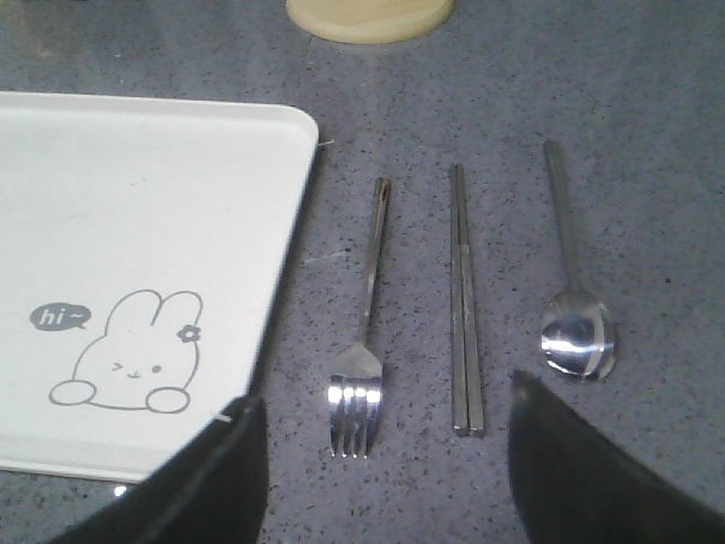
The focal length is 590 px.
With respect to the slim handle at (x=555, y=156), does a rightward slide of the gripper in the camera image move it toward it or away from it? Toward it
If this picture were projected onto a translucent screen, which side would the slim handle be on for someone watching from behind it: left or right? Left
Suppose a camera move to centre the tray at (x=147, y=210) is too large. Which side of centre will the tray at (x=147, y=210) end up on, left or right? Right
